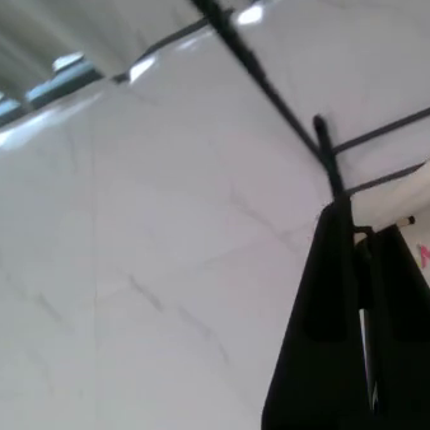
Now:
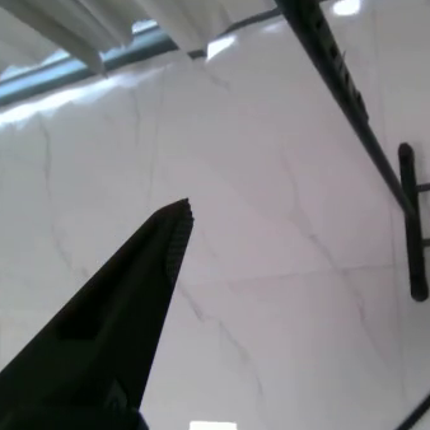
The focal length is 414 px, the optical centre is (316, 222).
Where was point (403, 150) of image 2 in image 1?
[317, 121]
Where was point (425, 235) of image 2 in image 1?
[347, 187]
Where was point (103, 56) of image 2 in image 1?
[29, 95]
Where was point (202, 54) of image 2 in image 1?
[126, 77]
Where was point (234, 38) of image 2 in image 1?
[154, 59]
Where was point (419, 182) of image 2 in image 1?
[334, 145]
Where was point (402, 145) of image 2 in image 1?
[316, 117]
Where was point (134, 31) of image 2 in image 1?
[57, 67]
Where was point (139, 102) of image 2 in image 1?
[71, 131]
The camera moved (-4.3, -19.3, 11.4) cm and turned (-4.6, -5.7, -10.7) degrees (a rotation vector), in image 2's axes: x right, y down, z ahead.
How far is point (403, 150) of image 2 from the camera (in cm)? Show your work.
Match in image 1: (317, 121)
Lens distortion: small
Corrected for the turn = (317, 121) rotated by (4.6, 5.7, 10.7) degrees = (381, 90)
Shift in y = 90 - 150 = -60 px
Pixels from centre = 90 - 222 = -132 px
Depth = (focal length × move down - pixels from centre × move ahead) / shift = (414 × (-19.3) - (-132) × 11.4) / (-60) = (-7990.2 - (-1504.8)) / (-60) = -6485.4 / (-60) = 108.1 cm
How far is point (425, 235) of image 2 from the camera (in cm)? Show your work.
Match in image 1: (347, 187)
Lens distortion: small
Corrected for the turn = (347, 187) rotated by (4.6, 5.7, 10.7) degrees = (398, 163)
Shift in y = 163 - 235 = -72 px
Pixels from centre = 163 - 222 = -59 px
Depth = (focal length × move down - pixels from centre × move ahead) / shift = (414 × (-19.3) - (-59) × 11.4) / (-72) = (-7990.2 - (-672.6)) / (-72) = -7317.6 / (-72) = 101.6 cm
